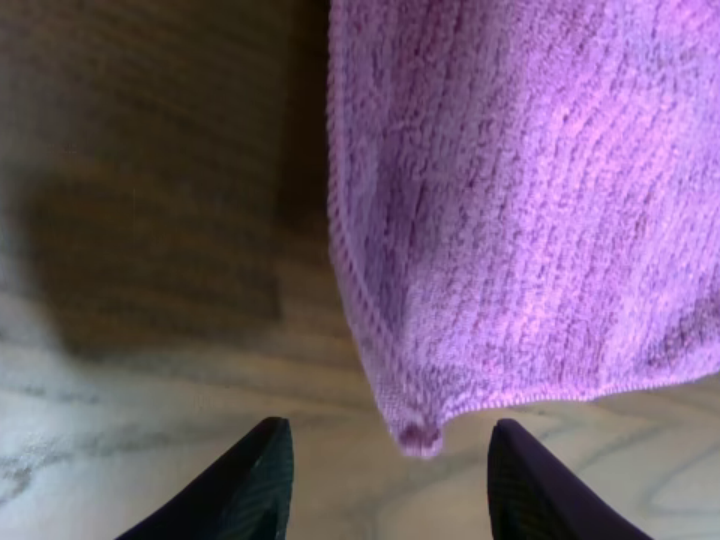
How far back from the lens is the spot at pixel (279, 257)? -> 4.4 in.
How far into the scene is the spot at pixel (221, 432), counting from the camera? -> 4.7 in.
How much distance lies between the spot at pixel (36, 468) and the spot at pixel (144, 327), point to point? -> 1.4 in.
How much distance separates the camera from the spot at pixel (78, 248)? -> 3.6 in.
